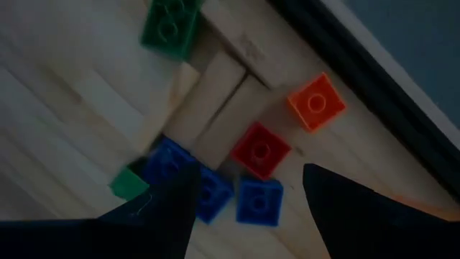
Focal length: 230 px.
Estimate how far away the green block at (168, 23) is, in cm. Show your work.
Actual size ~ 3.4 cm
Opposite edges: (146, 18), (195, 31)
Size in the image = sqrt((195 - 146)**2 + (31 - 18)**2) = 51 px
Distance = focal length * actual size / size in the image = 230 * 3.4 / 51 = 15.3 cm
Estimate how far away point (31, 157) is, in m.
0.190
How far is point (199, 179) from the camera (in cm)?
10.6
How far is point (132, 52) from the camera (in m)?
0.181
